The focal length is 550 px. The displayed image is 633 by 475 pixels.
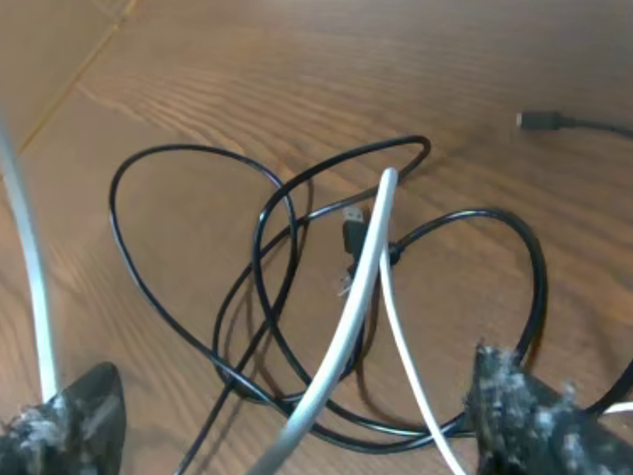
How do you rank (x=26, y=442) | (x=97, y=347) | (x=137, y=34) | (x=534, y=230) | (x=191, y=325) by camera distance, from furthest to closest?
(x=137, y=34) → (x=97, y=347) → (x=191, y=325) → (x=534, y=230) → (x=26, y=442)

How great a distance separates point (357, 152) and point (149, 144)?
0.932 ft

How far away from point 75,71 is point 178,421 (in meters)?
0.652

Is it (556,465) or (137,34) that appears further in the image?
(137,34)

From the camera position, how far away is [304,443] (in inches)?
11.95

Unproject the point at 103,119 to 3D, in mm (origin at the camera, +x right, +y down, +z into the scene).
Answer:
(-273, -152, 680)

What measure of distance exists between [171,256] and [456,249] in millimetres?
248

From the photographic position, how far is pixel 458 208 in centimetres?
32.1

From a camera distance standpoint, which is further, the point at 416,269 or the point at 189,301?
the point at 189,301

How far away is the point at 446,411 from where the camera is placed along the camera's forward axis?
0.270 meters

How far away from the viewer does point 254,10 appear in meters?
0.592

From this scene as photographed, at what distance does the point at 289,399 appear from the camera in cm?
32.3

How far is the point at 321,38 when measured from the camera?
48.8cm

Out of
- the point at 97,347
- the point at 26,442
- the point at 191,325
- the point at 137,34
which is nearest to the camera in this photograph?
the point at 26,442

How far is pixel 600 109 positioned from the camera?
30.2 centimetres

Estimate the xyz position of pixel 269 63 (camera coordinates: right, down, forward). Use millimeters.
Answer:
(-46, -167, 518)

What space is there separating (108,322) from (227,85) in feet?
0.838

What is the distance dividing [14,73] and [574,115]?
760 mm

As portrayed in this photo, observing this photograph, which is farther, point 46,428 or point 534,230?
point 534,230

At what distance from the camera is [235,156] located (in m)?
0.471

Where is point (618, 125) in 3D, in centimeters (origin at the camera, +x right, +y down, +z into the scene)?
(15.6, -5.8, 29.1)

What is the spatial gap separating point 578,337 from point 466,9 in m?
0.257

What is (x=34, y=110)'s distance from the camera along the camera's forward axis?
0.796 metres
